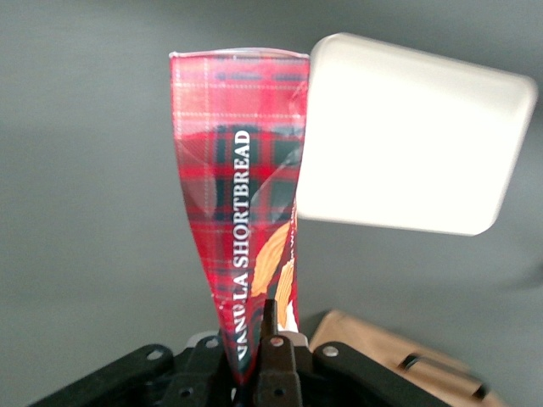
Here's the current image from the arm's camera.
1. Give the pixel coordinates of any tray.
[407, 136]
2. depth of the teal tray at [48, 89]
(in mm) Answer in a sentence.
There isn't a teal tray in this view.
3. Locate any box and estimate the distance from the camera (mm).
[243, 196], 92 mm
